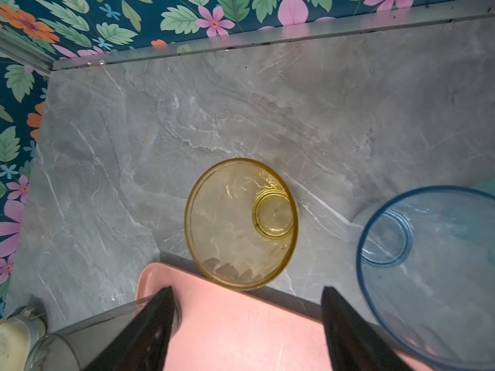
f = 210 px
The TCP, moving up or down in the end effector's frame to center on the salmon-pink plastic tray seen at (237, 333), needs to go 7.8 in down.
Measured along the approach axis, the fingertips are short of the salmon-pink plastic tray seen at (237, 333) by 3.8 in.
